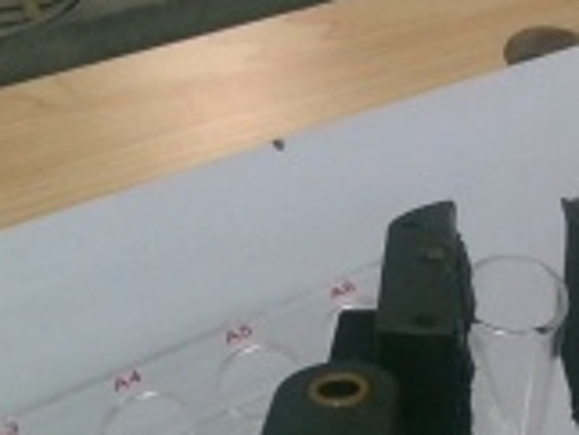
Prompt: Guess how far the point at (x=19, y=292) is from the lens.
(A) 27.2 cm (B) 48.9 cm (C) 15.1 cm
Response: (A) 27.2 cm

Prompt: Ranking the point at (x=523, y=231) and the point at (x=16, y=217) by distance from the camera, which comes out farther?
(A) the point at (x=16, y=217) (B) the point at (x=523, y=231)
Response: (A) the point at (x=16, y=217)

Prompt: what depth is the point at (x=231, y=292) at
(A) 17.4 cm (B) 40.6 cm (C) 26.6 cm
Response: (C) 26.6 cm

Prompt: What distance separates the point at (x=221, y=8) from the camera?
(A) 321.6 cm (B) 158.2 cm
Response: (B) 158.2 cm

